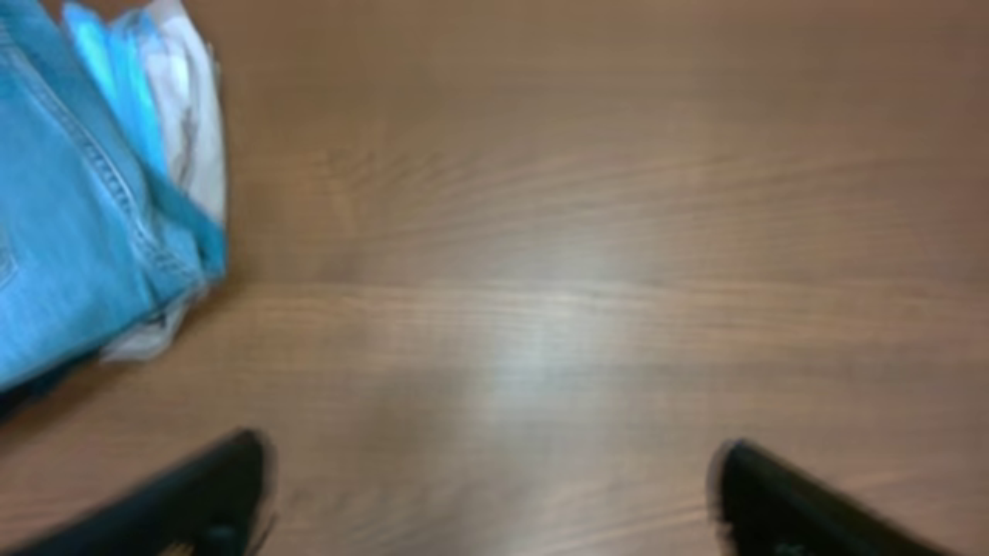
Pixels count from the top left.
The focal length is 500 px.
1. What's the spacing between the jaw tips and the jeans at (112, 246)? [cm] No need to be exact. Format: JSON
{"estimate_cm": 31}
